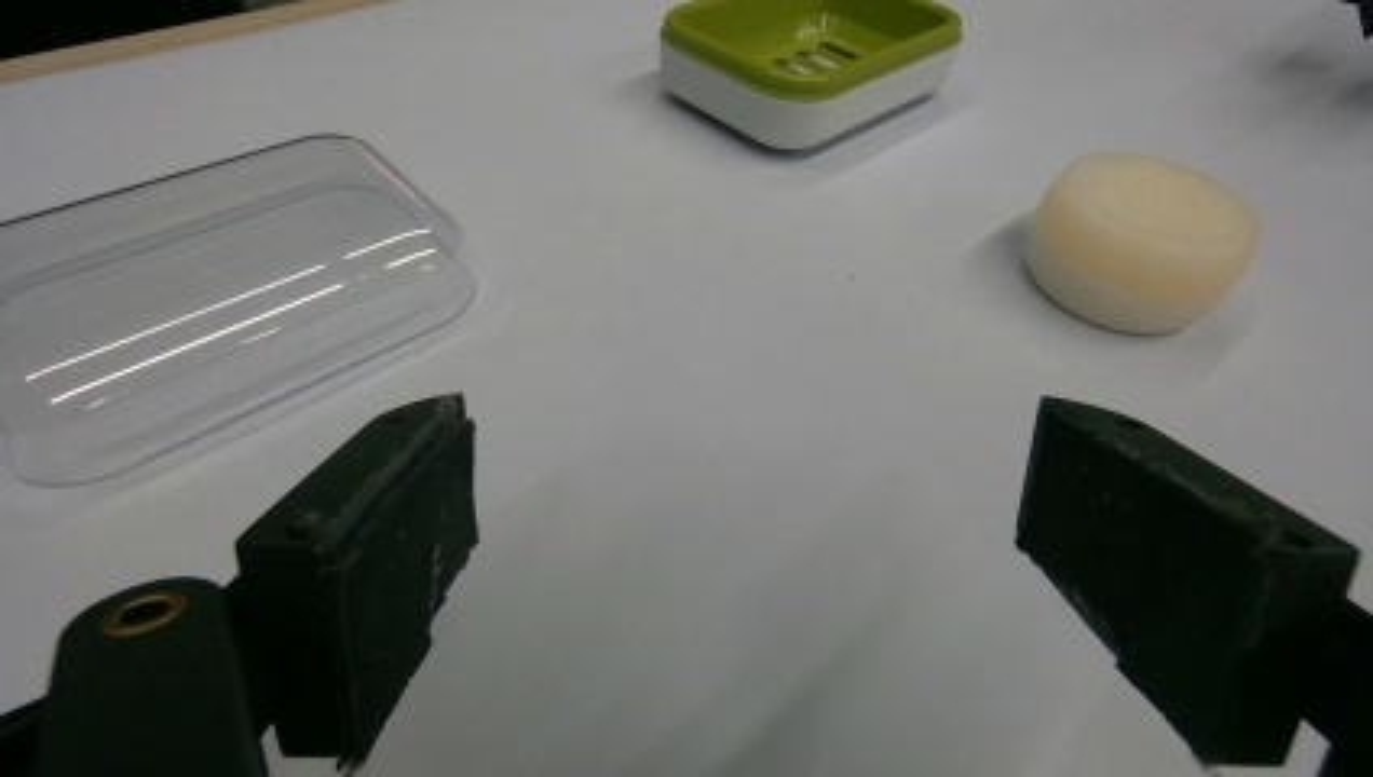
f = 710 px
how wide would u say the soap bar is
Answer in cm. 6.4 centimeters
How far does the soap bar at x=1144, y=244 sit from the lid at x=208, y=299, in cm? 29.9 centimeters
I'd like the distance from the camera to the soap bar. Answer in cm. 22.1 centimeters
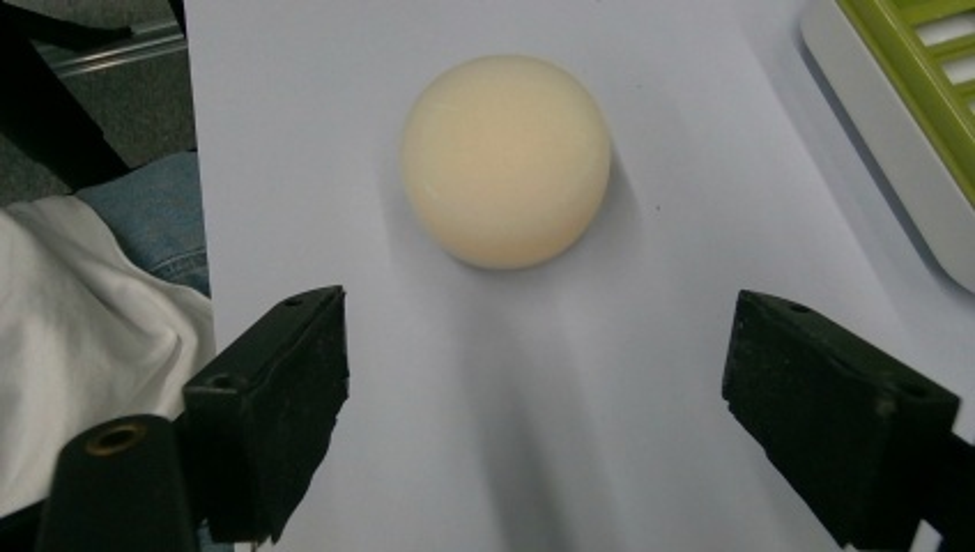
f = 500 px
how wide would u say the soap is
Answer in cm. 6.1 centimeters
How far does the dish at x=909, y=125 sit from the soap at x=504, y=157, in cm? 12.5 centimeters
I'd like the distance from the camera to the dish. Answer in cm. 15.1 centimeters
